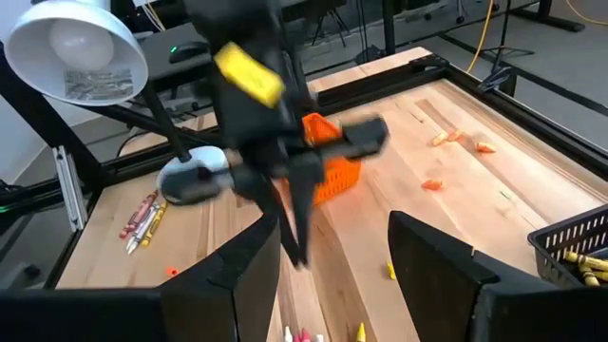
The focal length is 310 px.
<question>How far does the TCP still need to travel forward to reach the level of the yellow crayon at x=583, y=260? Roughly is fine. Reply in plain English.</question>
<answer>144mm along the approach axis.</answer>
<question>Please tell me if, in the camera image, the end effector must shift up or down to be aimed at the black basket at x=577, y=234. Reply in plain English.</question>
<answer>Down, in the camera frame.</answer>
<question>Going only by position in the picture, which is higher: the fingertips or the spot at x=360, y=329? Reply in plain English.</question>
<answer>In the picture, the fingertips appear higher than the spot at x=360, y=329.</answer>
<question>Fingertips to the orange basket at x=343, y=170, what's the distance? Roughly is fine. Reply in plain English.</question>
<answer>It's 311mm.</answer>
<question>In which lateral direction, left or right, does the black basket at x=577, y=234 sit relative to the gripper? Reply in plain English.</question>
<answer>right</answer>
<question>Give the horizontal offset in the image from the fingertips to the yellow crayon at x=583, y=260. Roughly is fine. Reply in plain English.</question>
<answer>Something like 247mm to the right.</answer>
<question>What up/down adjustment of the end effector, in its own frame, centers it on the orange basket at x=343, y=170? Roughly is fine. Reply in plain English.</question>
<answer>The gripper should go 91mm down.</answer>
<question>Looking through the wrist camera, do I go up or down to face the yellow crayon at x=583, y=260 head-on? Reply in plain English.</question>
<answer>Down from the camera's view.</answer>
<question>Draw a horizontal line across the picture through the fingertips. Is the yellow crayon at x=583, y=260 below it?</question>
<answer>Yes.</answer>
